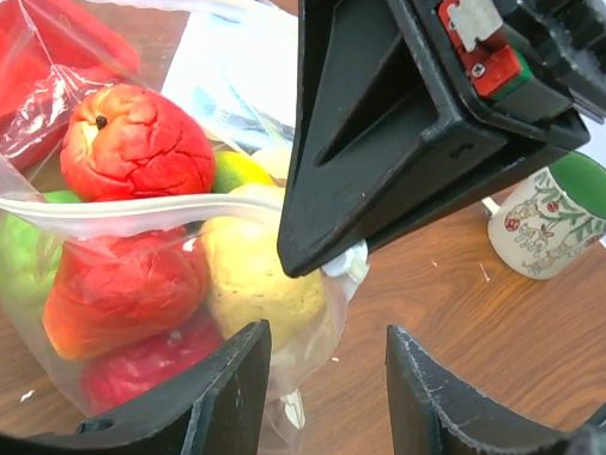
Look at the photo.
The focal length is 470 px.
Q: Determine the left-right offset of the yellow fruit at pixel column 250, row 290 from the fingertips. Use m.
A: 0.038 m left.
Q: Determine the left-right offset of the red fruit at pixel column 127, row 372 from the fingertips. Use m.
A: 0.093 m left.
Q: Determine the left-right offset of the food at pixel column 133, row 145 from the fingertips. Use m.
A: 0.087 m left.
Q: What's the approach distance from the fingertips to the food at pixel column 133, row 145? Use m.
A: Approximately 0.093 m.
